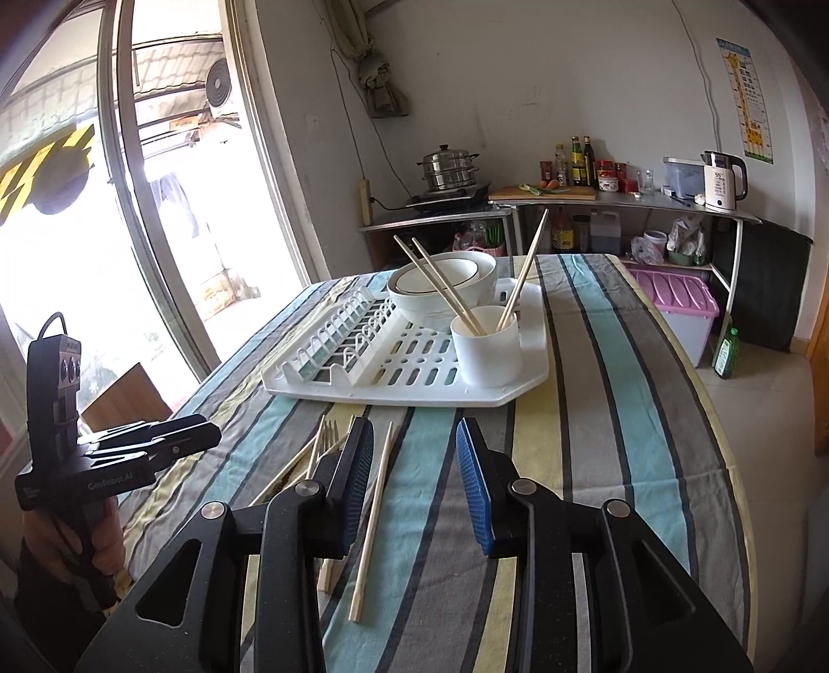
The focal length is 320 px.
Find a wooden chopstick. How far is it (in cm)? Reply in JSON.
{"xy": [355, 611], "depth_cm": 16.2}
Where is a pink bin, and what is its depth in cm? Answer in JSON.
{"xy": [660, 288], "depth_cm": 107.7}
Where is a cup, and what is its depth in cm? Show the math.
Position in the image: (487, 361)
Edges: (455, 351), (519, 342)
Size in pixels = √((519 - 455)² + (351 - 342)²) = 65 px
Actual size ≈ 6.3 cm
Depth = focal length · actual size / size in pixels = 320 · 6.3 / 65 = 31.0 cm
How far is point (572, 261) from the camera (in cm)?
55.9
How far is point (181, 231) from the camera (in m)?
2.05
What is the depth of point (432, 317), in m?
0.40
